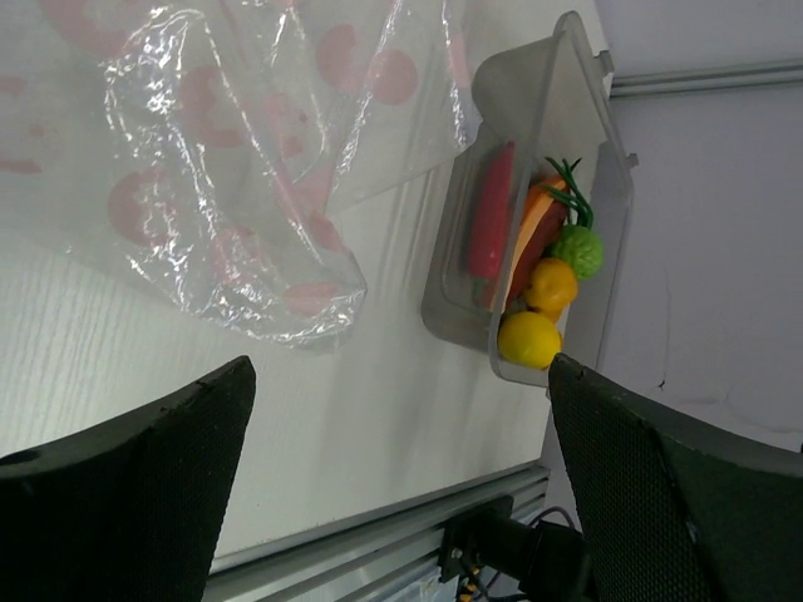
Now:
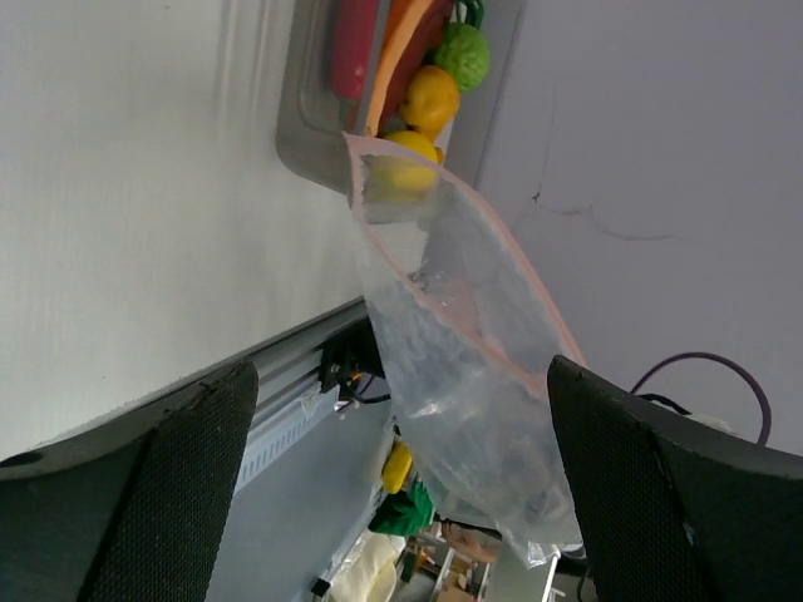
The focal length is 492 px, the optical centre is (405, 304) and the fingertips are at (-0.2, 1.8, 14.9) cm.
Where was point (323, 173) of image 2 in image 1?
[459, 339]
